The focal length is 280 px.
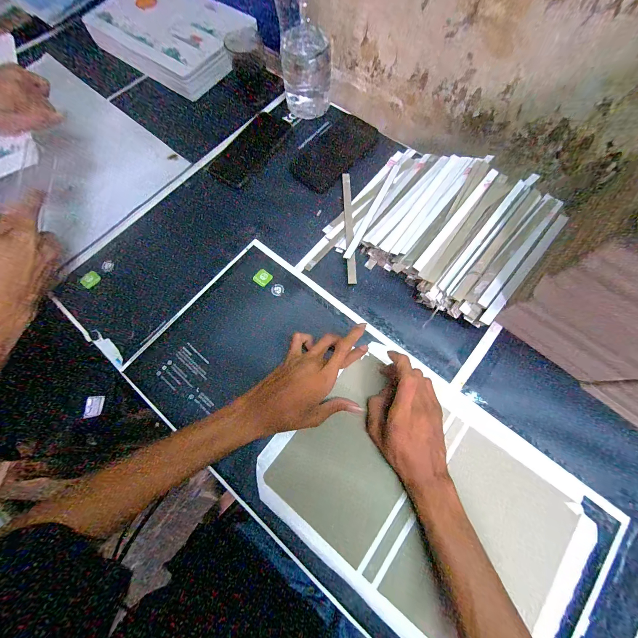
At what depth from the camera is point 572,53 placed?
0.35 metres

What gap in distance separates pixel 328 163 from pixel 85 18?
637 millimetres

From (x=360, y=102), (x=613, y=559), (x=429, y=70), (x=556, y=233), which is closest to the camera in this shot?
(x=613, y=559)

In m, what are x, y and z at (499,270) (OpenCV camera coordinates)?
(0.245, -0.066, 0.375)

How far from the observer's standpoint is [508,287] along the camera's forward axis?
0.37 meters

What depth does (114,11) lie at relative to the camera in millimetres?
607

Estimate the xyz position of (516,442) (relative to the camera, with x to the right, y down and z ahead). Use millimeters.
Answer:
(249, 156, 349)

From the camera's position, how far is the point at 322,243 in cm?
45.0

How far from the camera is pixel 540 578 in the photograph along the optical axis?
0.999 feet

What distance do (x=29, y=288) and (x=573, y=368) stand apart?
0.70m

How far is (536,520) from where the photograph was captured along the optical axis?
1.061 feet

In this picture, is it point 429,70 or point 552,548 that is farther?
point 429,70

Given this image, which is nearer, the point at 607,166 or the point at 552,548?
the point at 552,548

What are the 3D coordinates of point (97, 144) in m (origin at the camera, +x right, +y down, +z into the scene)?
(-0.407, -0.321, 0.508)

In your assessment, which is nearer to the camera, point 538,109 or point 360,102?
point 538,109

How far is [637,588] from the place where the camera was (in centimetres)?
30.1

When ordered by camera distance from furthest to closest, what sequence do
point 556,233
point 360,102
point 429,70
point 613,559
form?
point 360,102
point 429,70
point 556,233
point 613,559

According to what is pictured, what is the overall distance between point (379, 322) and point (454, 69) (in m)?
0.42

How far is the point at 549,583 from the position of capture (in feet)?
0.99

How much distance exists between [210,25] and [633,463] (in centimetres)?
103.3

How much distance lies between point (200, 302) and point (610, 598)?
61.1cm

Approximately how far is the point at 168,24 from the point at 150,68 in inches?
4.00

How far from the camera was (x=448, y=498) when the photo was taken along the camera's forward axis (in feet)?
0.99
